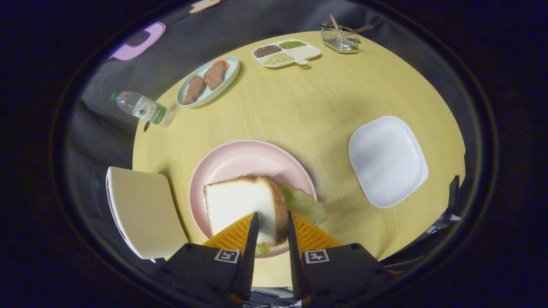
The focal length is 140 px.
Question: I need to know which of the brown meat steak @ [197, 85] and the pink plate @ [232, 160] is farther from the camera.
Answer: the brown meat steak

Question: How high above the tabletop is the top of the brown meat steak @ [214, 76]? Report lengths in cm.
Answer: 3.3 cm

